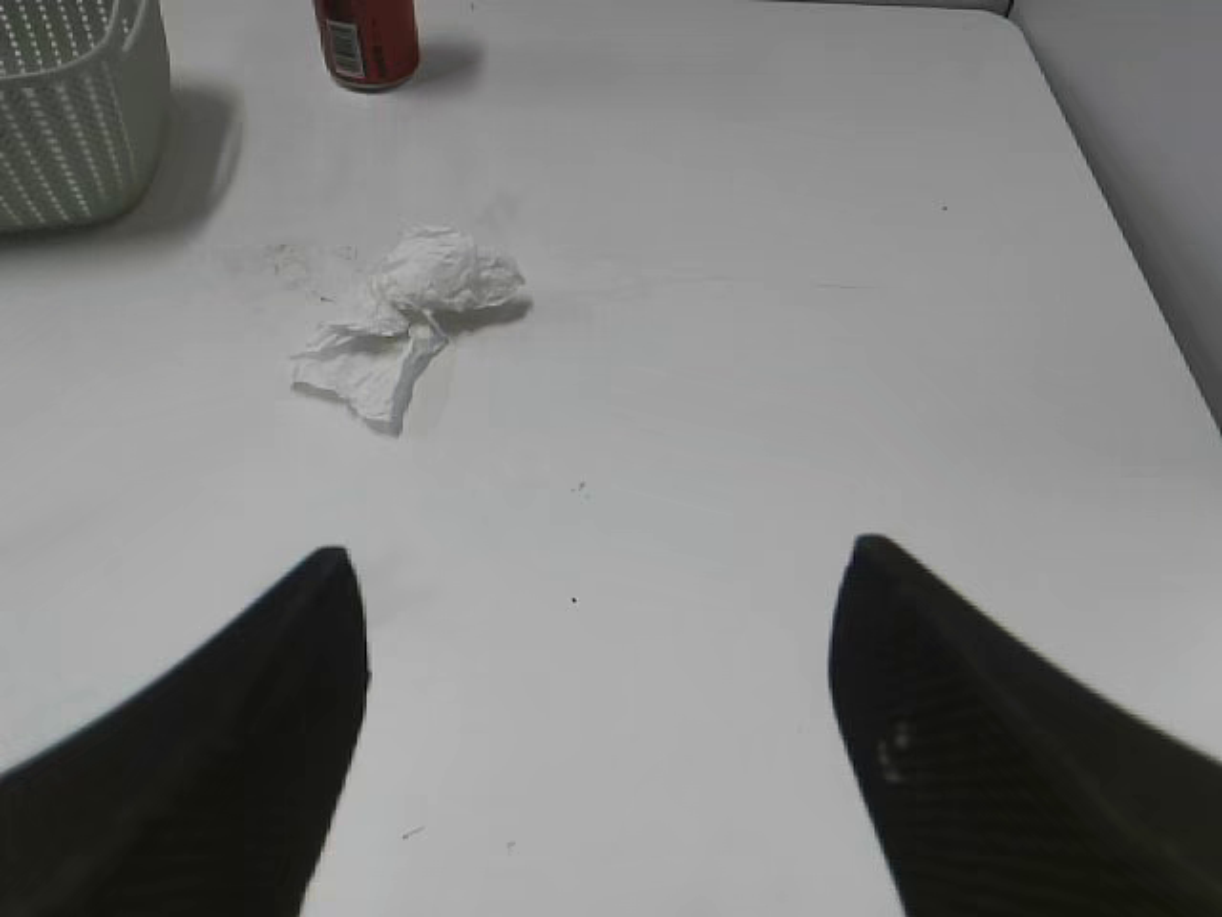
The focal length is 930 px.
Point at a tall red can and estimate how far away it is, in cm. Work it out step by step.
Pixel: (363, 39)
Edge pixels: (321, 46), (419, 46)
Size in the image = 419 - 321 = 98 px
True size ≈ 5.2 cm
Depth = focal length × true size / size in the image = 930 × 5.2 / 98 = 49.3 cm
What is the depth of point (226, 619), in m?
0.334
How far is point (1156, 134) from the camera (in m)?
0.495
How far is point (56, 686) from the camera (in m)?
0.317
